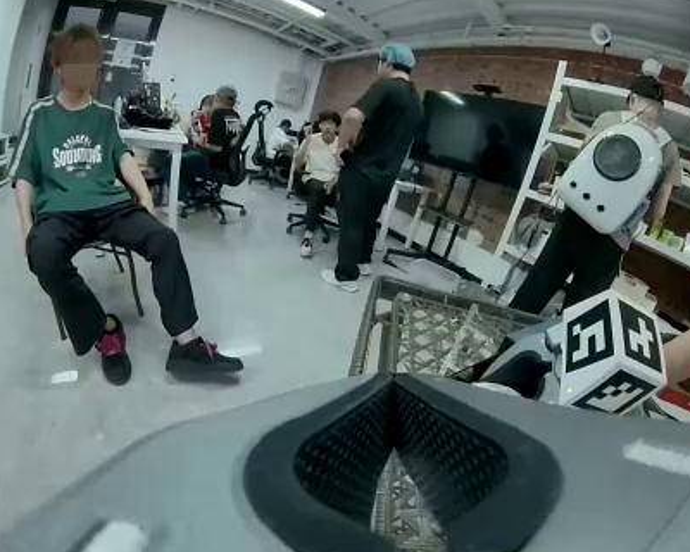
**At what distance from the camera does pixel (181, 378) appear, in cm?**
97.4

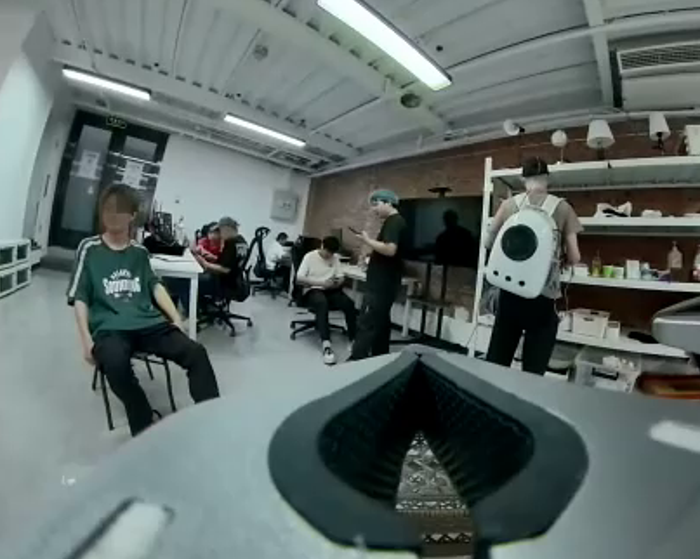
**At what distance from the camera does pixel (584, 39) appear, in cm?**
93.4

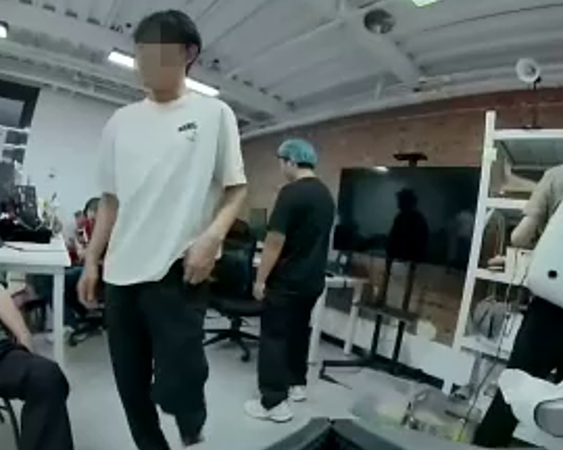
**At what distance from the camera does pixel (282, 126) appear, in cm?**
424.5

